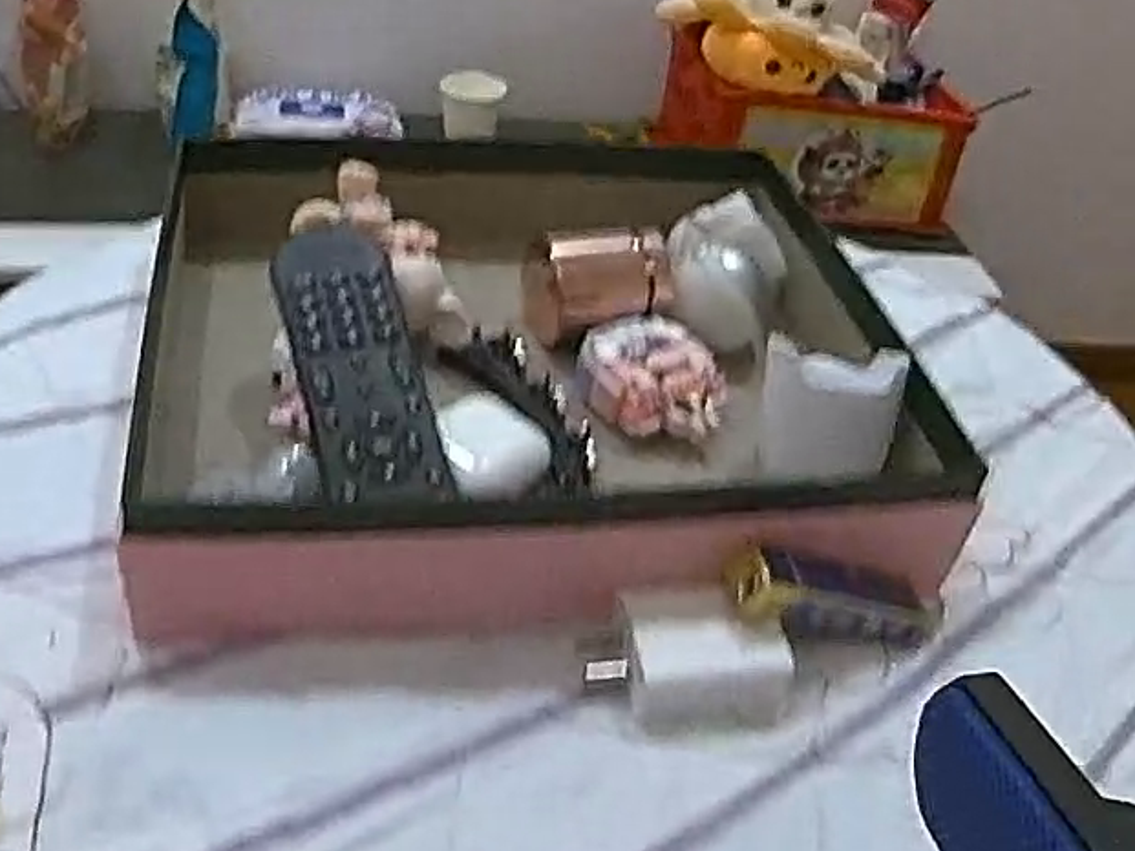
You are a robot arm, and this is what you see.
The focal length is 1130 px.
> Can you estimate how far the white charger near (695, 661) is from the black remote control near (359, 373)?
15.3cm
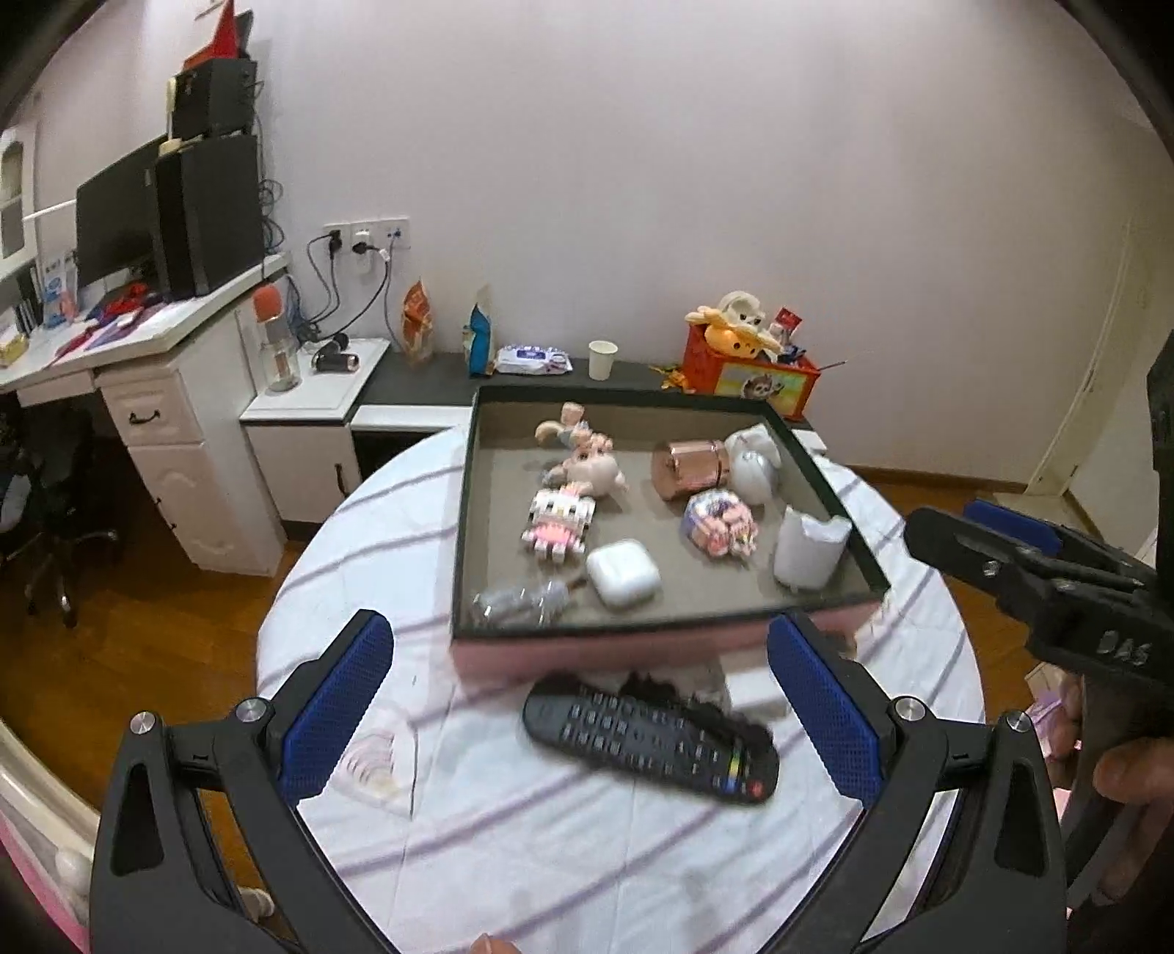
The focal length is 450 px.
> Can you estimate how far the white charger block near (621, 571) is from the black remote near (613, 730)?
10.4cm
